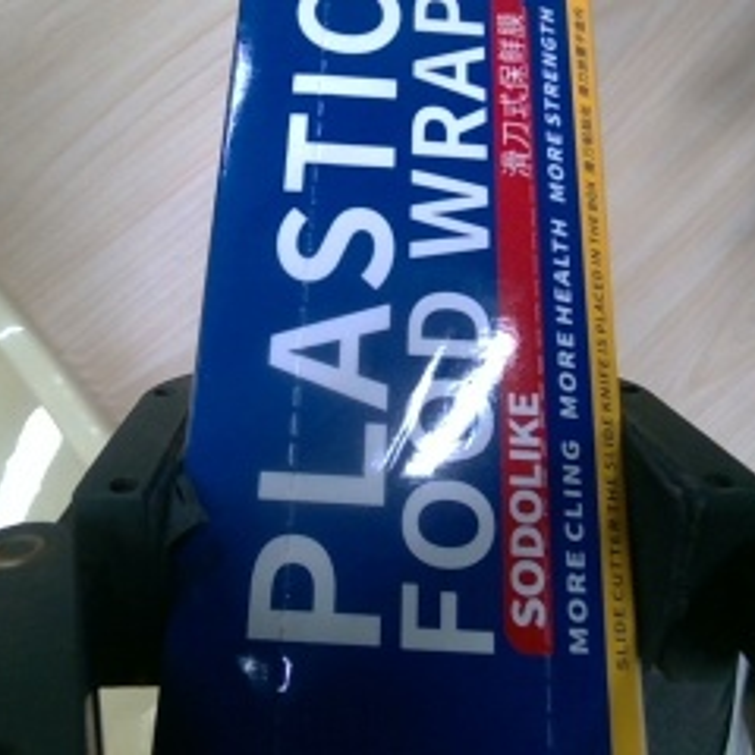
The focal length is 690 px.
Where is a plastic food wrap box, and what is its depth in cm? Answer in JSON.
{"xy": [404, 618], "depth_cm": 7.7}
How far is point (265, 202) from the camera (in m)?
0.093
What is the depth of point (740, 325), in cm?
36.3
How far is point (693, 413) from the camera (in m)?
0.355
